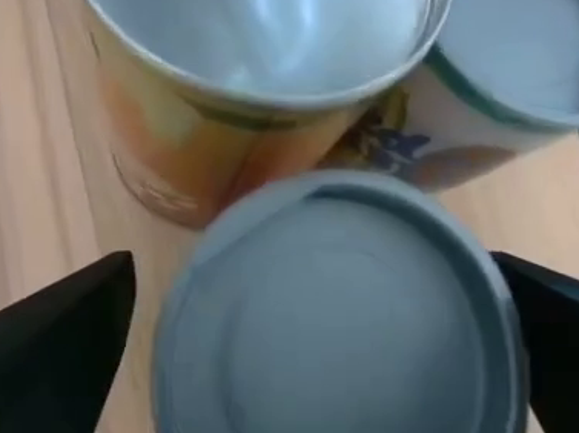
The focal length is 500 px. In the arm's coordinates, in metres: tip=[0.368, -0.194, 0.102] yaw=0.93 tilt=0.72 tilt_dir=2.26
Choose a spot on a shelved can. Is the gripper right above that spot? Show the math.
Shelved can: at (341, 320)
Spot straight below the gripper: (317, 269)
Offset right in the image ≈ -0.001 m
Offset up in the image ≈ -0.012 m
Image right, in the arm's axes = (cos(yaw), sin(yaw)) = (cos(0.93), sin(0.93)) = (0.598, 0.802)
Image up, in the arm's axes = (-sin(yaw), cos(yaw)) = (-0.802, 0.598)
Move = offset right · image right + offset up · image up = -0.001 · (0.598, 0.802) + (-0.012) · (-0.802, 0.598) = (0.009, -0.008) m
Target = tip + move = (0.368, -0.194) + (0.009, -0.008) = (0.377, -0.202) m
Length of the move = √(0.009² + (-0.008)²) = 0.012 m
Lined up (within 0.02 m)? 0.012 < 0.02, so yes
